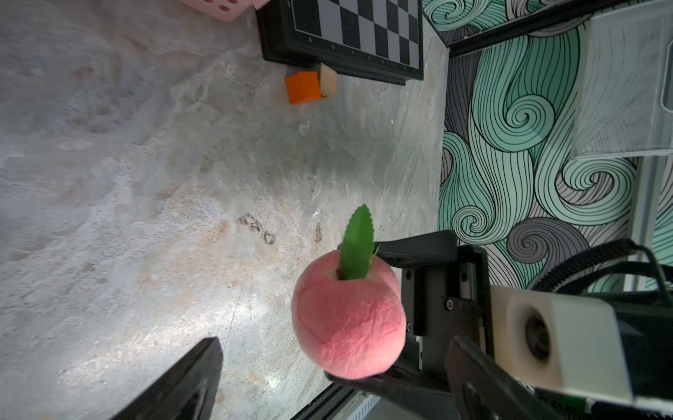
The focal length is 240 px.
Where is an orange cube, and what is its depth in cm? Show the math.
Position in the image: (302, 83)
Edge pixels: (287, 90), (319, 83)
Size in pixels = √((319 - 287)² + (90 - 83)²) = 33 px
Physical size ≈ 4.0 cm
Depth = focal length · physical size / size in pixels = 240 · 4.0 / 33 = 29.1 cm
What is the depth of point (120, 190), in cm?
19.1
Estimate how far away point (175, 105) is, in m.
0.213
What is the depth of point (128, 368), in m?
0.207
